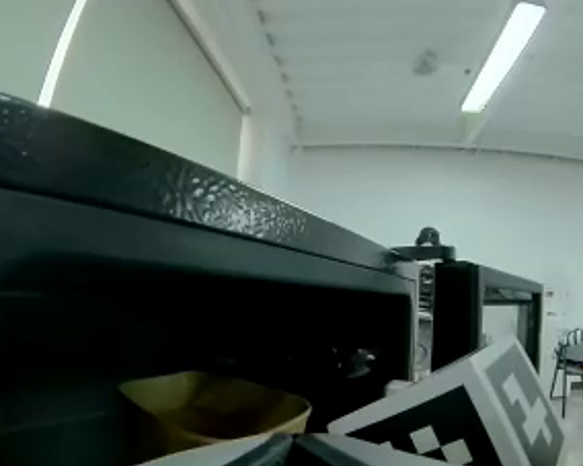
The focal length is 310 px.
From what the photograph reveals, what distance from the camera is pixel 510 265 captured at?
122.77 inches

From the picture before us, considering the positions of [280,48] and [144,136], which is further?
[280,48]

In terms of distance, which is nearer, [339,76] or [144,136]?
[144,136]

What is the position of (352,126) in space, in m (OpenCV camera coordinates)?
(0.712, -1.278, 3.644)

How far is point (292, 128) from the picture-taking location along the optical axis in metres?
3.57

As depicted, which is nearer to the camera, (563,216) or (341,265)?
(341,265)

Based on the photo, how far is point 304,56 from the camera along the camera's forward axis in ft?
8.37

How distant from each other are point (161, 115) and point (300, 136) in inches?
92.85

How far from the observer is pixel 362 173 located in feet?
11.94

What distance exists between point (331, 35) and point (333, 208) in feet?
6.01

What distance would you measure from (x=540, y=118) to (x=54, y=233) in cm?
413.0

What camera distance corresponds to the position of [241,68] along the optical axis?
229.2cm

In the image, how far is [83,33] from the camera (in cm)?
100.0

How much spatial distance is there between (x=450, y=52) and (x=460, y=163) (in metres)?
1.53

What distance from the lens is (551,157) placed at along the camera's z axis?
3277 mm

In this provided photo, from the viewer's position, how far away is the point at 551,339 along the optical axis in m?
2.82

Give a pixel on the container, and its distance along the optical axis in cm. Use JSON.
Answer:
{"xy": [208, 407], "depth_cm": 28.8}

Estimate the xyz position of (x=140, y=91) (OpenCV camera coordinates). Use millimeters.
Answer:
(-721, -708, 1395)
